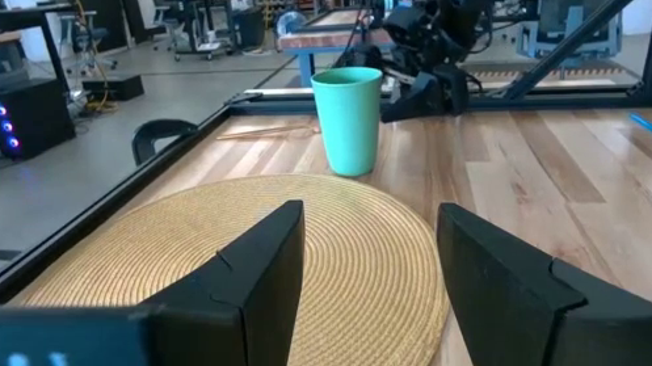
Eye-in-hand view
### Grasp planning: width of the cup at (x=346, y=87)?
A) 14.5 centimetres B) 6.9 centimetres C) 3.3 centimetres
B

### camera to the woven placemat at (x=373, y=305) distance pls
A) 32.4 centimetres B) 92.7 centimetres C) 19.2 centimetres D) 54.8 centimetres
A

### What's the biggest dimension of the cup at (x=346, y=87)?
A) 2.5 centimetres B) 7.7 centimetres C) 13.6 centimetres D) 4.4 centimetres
C

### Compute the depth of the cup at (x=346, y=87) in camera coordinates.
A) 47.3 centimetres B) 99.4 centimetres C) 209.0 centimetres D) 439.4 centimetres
A

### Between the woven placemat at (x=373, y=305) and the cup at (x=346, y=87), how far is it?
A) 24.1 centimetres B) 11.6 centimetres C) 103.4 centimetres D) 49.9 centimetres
A

